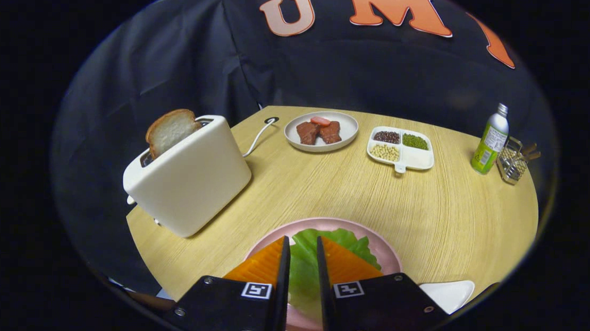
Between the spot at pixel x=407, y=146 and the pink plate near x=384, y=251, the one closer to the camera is the pink plate near x=384, y=251.
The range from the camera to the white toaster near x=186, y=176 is 9.0 inches.
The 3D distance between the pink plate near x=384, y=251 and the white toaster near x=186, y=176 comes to 11.8 inches.
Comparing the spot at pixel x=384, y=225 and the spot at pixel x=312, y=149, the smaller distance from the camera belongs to the spot at pixel x=384, y=225.
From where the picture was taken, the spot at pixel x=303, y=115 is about 20.8 inches away.
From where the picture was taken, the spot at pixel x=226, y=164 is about 11.5 inches away.
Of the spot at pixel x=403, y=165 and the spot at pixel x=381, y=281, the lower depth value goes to the spot at pixel x=381, y=281.
